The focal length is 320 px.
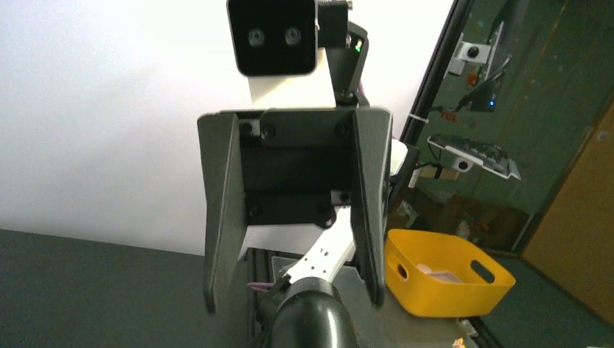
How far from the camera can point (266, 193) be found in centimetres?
16.5

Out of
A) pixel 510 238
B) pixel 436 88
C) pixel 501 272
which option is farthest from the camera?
pixel 510 238

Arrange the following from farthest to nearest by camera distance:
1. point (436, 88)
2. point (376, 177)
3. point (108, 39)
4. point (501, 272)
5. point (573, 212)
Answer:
point (573, 212) > point (501, 272) > point (436, 88) > point (108, 39) > point (376, 177)

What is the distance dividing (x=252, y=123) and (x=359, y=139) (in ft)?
0.172

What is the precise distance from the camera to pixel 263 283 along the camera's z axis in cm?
66.5

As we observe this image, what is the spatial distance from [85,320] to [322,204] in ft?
1.679

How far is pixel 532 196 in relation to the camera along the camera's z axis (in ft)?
10.228

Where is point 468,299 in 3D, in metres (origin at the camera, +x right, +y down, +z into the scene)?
(0.367, 0.283, 0.720)

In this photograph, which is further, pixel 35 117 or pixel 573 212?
pixel 573 212

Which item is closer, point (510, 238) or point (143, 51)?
point (143, 51)

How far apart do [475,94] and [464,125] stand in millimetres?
2451

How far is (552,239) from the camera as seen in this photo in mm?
3042

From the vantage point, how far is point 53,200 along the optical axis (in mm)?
629

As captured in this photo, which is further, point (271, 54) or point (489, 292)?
point (489, 292)

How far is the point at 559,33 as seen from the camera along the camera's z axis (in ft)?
8.208

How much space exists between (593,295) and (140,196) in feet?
11.382

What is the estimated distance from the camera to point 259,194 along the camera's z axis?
16.5 cm

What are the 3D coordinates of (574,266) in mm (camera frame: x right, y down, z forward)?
(2374, 803, 2788)

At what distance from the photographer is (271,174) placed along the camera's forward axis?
16.3 centimetres

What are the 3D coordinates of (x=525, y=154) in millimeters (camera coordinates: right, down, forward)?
(2008, -203, 2903)

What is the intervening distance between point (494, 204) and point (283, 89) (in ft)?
11.590

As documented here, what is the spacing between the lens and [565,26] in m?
2.486

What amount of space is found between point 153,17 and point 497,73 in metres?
0.591
